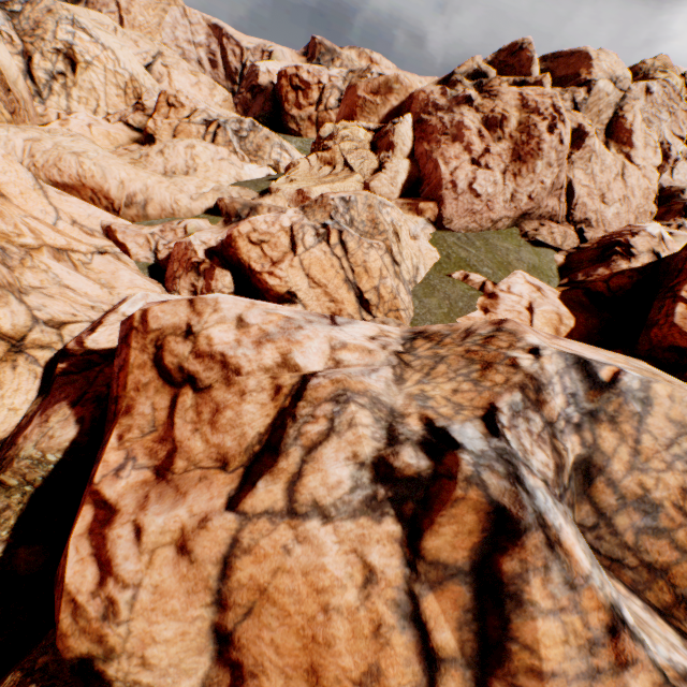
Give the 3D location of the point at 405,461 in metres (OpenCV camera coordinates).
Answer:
(0.69, 1.32, 3.85)

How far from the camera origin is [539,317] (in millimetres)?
11461

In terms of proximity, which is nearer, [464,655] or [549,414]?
[464,655]

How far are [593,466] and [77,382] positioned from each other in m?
8.82

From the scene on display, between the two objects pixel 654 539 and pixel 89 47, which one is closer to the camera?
pixel 654 539

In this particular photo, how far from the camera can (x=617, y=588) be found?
387 cm

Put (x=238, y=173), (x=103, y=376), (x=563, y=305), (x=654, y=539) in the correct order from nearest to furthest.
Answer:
1. (x=654, y=539)
2. (x=103, y=376)
3. (x=563, y=305)
4. (x=238, y=173)

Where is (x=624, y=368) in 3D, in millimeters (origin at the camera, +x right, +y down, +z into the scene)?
(4124, 371, 5047)

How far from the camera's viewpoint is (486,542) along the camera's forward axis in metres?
3.38

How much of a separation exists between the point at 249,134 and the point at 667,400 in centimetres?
3550

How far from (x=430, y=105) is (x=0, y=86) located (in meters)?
23.7

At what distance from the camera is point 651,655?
125 inches

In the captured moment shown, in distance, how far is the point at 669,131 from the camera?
20.0m

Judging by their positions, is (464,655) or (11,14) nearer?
(464,655)

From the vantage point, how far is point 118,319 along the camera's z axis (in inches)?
309

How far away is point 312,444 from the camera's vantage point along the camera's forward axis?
13.9 feet

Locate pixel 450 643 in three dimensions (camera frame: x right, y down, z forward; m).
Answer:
(1.04, 2.92, 3.35)

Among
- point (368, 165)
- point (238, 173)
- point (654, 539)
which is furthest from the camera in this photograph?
point (238, 173)

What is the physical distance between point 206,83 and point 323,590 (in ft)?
237

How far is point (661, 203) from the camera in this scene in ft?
67.9

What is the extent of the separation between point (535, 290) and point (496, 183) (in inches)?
196

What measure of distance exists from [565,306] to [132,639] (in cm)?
1378

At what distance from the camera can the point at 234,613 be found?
360cm
